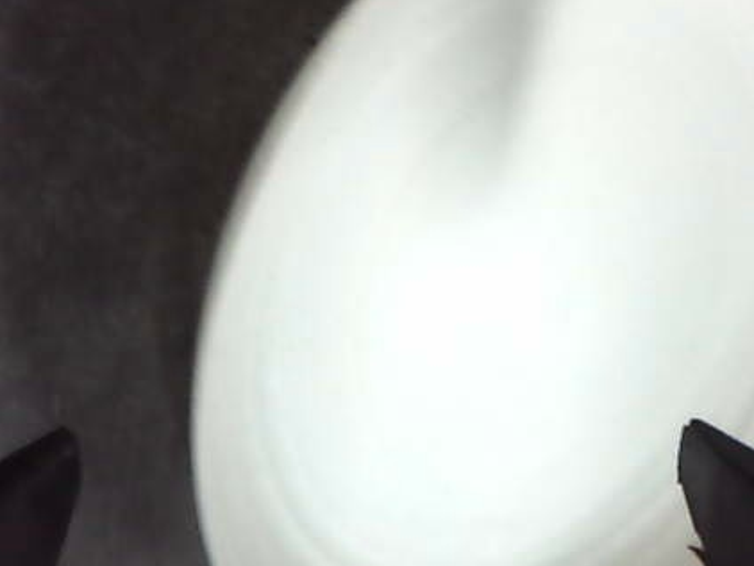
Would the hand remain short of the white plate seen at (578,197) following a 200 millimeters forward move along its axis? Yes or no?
no
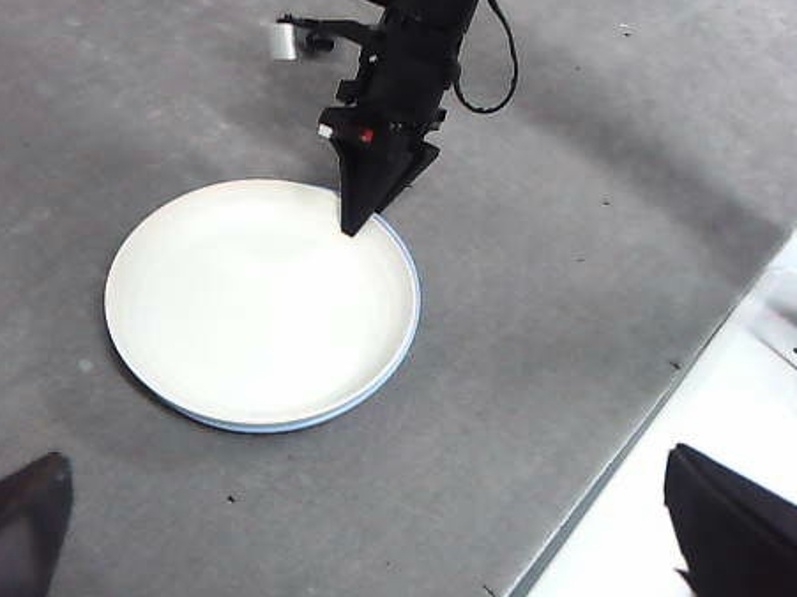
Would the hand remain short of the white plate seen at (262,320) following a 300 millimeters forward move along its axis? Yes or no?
yes
